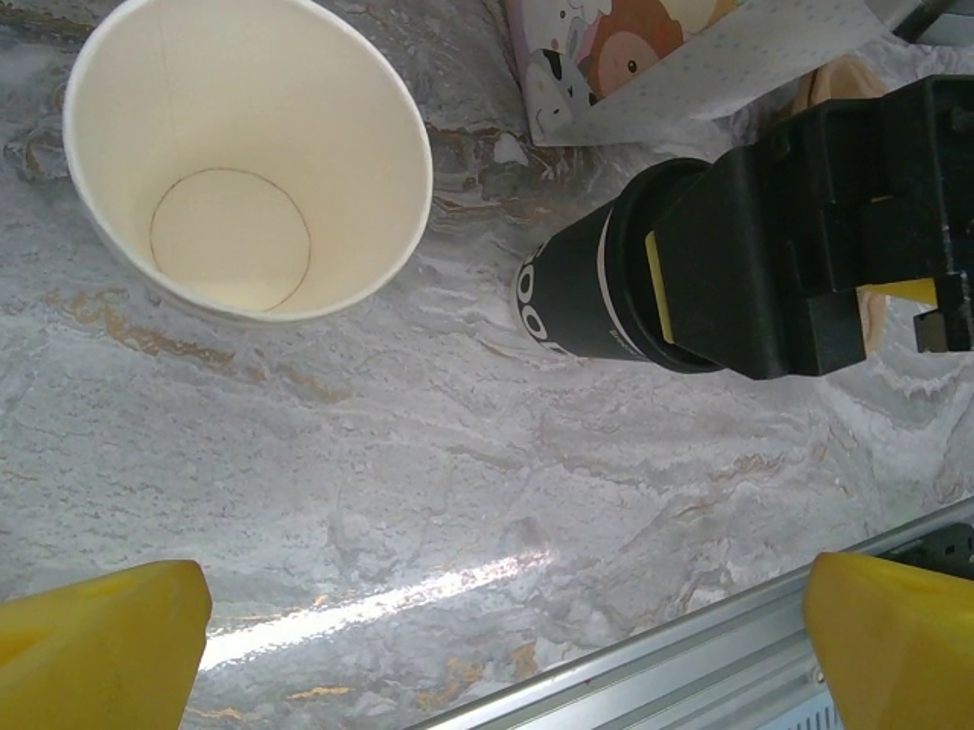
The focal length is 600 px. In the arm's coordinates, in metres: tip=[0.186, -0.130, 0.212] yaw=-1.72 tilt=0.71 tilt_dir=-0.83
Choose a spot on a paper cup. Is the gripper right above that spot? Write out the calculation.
Paper cup: pixel (248, 145)
Going straight down, the gripper lands at: (291, 476)
Error right in the picture ~ -0.028 m
Error up in the picture ~ 0.130 m
Picture right, in the arm's axes = (cos(yaw), sin(yaw)) = (cos(-1.72), sin(-1.72)) = (-0.149, -0.989)
Picture up, in the arm's axes = (-sin(yaw), cos(yaw)) = (0.989, -0.149)
Move = error right * picture right + error up * picture up = -0.028 * (-0.149, -0.989) + 0.130 * (0.989, -0.149) = (0.133, 0.008) m
Target = tip + move = (0.186, -0.130) + (0.133, 0.008) = (0.319, -0.122) m
Length of the move = sqrt(0.133**2 + 0.008**2) = 0.133 m
Lined up (within 0.02 m)? 0.133 >= 0.02, so no
